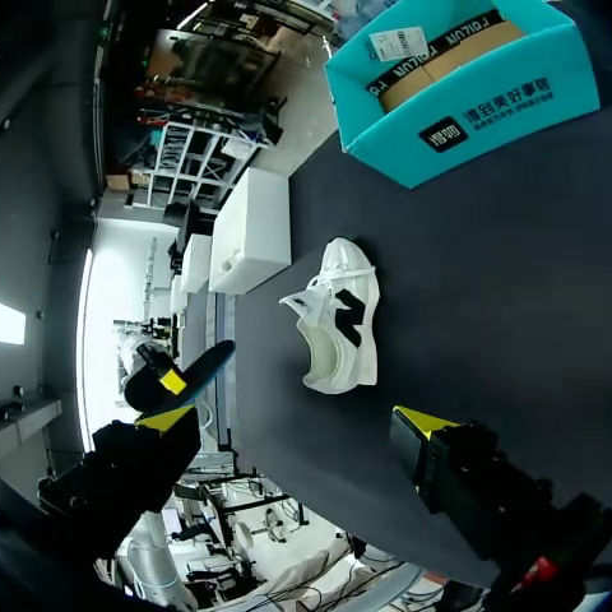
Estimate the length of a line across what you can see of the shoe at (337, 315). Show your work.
True size ≈ 14.1 cm
Edges: (298, 326), (375, 305)
Size in pixels = √((375 - 298)² + (326 - 305)²) = 80 px
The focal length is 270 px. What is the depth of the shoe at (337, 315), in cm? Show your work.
Depth = focal length · true size / size in pixels = 270 · 14.1 / 80 = 47.6 cm
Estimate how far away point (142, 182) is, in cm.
381.7
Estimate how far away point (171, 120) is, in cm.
238.4
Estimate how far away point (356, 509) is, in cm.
43.9
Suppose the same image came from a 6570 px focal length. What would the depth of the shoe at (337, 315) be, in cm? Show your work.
Depth = focal length · true size / size in pixels = 6570 · 14.1 / 80 = 1158.0 cm
